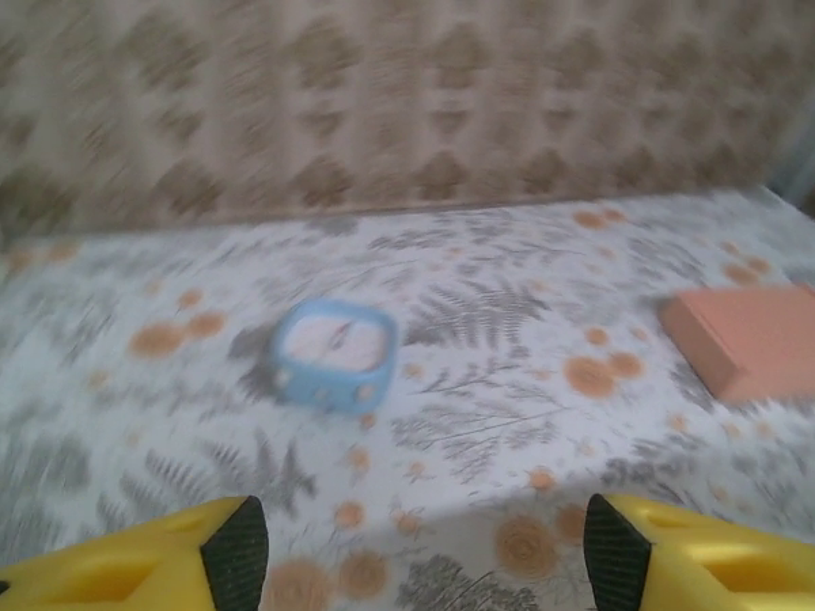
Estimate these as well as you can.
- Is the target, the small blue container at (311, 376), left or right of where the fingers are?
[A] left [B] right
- [A] left
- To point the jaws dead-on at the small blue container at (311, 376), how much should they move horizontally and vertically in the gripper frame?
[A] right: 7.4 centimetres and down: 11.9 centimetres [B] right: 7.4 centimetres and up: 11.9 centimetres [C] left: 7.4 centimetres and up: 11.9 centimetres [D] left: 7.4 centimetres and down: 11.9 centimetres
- [D] left: 7.4 centimetres and down: 11.9 centimetres
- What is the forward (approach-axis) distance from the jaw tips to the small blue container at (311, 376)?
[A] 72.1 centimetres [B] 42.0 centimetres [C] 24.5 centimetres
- [C] 24.5 centimetres
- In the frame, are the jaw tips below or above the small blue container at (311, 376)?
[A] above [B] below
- [B] below
